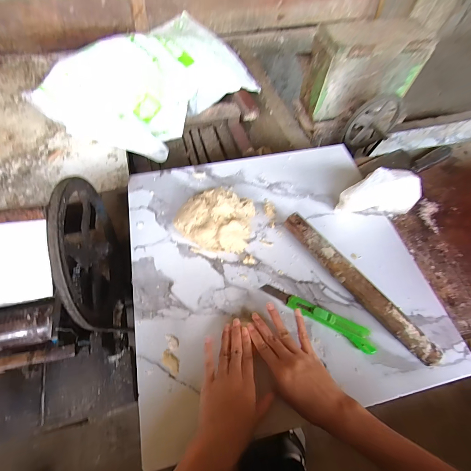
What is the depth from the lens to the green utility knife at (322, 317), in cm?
43.5
